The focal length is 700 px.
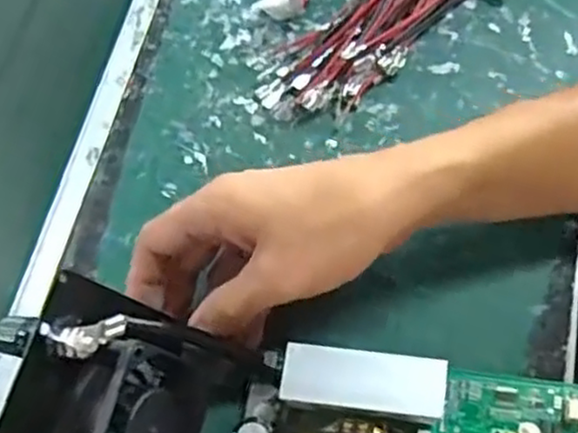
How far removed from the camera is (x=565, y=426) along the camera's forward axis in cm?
33.2

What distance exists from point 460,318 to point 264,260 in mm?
120

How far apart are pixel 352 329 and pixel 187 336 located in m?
0.086

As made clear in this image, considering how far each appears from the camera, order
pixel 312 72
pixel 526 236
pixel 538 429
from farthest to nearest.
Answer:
pixel 312 72 > pixel 526 236 > pixel 538 429

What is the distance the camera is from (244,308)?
1.028ft

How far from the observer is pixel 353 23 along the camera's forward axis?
41.4 centimetres

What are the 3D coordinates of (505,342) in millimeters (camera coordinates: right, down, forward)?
(112, 65, 354)

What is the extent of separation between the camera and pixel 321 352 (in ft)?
1.008

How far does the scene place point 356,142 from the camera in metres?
0.393

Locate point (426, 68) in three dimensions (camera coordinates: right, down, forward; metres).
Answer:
(0.082, -0.088, 0.402)

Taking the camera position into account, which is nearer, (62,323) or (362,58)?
(62,323)

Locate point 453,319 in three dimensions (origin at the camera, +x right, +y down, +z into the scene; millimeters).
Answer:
(86, 54, 360)

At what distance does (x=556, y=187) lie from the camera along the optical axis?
12.65 inches

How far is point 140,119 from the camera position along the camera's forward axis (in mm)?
412

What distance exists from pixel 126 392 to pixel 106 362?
0.020 metres

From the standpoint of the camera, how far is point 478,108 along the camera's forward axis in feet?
1.289

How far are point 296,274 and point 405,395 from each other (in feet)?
0.225

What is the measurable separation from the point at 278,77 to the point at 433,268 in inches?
5.61

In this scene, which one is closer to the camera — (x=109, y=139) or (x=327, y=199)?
(x=327, y=199)

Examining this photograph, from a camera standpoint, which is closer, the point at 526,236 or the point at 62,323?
the point at 62,323

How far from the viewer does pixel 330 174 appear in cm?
30.1

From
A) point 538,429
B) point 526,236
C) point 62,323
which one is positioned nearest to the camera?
point 62,323

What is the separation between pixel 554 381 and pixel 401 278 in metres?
0.091
